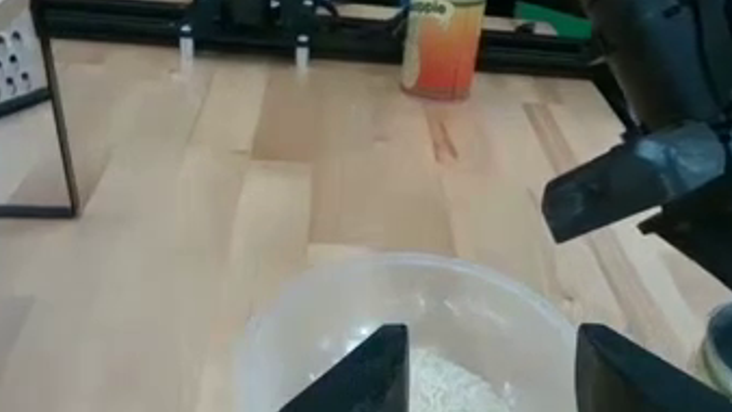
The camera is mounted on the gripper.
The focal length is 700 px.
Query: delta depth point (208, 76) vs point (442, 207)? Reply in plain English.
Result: 14.6 centimeters more distance.
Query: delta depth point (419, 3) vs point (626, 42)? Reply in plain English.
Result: 34.2 centimeters more distance.
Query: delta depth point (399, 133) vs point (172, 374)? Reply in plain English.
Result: 23.2 centimeters more distance.
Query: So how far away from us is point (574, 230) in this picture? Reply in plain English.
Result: 23.1 centimeters or so.
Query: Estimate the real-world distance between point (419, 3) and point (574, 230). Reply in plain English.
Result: That's roughly 40.9 centimeters.
